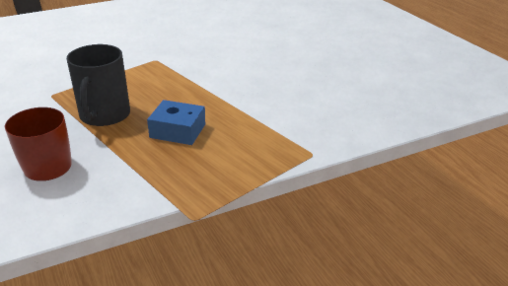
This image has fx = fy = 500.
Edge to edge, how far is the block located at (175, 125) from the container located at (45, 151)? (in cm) 11.8cm
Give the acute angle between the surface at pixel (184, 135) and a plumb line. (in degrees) 0 degrees
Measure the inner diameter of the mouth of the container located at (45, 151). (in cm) 7.5cm
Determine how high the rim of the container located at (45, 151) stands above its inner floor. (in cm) 7.2cm
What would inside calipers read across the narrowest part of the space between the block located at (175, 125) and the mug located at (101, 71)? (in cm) 6.0cm
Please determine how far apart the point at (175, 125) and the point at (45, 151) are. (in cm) 18.9cm
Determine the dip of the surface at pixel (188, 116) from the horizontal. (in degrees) 1 degree
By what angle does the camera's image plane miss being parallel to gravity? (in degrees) 34 degrees
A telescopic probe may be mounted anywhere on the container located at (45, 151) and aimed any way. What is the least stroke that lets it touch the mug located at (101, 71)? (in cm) 4.5cm
